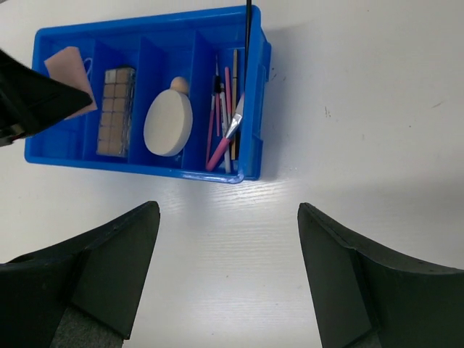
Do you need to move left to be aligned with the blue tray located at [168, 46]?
Yes
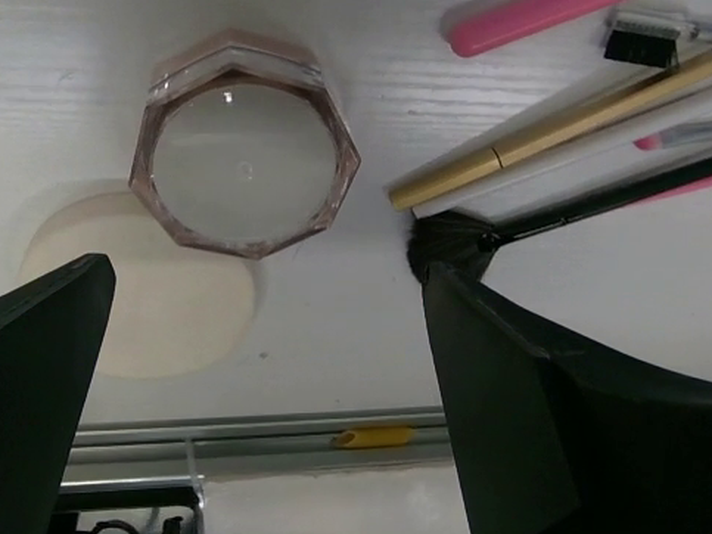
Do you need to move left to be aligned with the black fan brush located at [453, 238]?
No
